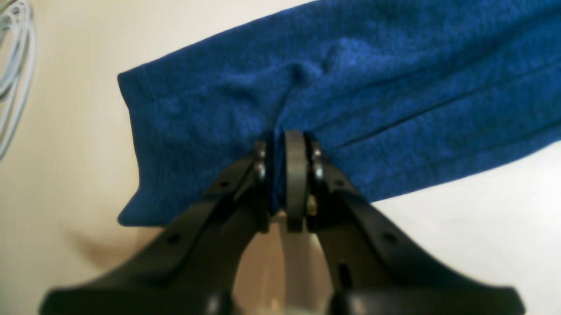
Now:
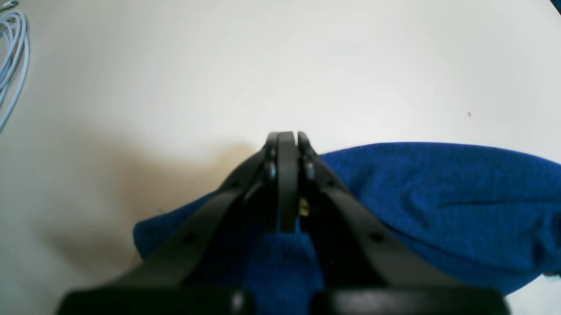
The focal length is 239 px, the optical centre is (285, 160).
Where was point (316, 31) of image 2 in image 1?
out of view
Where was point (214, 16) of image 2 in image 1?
out of view
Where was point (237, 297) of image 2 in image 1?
on the gripper
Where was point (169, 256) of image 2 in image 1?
on the gripper
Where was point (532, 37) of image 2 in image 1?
out of view
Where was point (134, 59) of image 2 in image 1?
out of view
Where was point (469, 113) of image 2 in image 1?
out of view
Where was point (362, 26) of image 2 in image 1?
out of view
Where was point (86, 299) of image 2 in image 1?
on the gripper
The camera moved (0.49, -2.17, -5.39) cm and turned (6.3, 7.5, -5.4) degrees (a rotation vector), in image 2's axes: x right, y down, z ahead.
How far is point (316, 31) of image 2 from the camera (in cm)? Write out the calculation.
Match in image 1: out of view, so can't triangulate
Estimated depth ≈ 17.3 cm
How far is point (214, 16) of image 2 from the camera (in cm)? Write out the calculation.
Match in image 1: out of view, so can't triangulate
Estimated depth ≈ 18.9 cm
